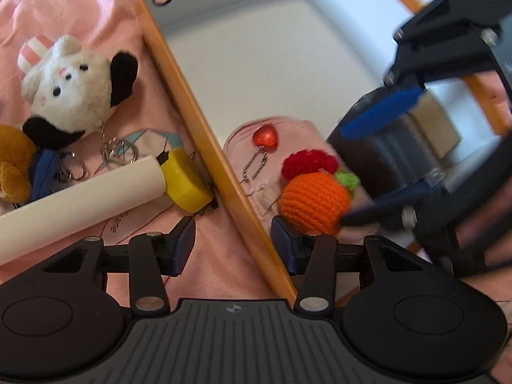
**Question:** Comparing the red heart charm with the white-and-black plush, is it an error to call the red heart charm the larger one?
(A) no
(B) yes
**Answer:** (B) yes

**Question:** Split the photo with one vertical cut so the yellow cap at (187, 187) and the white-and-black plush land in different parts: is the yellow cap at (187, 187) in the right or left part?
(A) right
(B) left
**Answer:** (A) right

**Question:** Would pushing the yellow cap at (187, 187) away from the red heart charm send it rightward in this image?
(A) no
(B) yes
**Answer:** (A) no

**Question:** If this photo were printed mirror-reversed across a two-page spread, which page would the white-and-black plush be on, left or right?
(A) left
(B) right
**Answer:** (B) right

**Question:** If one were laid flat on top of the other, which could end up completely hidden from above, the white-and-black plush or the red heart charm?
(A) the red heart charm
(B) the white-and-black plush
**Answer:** (A) the red heart charm

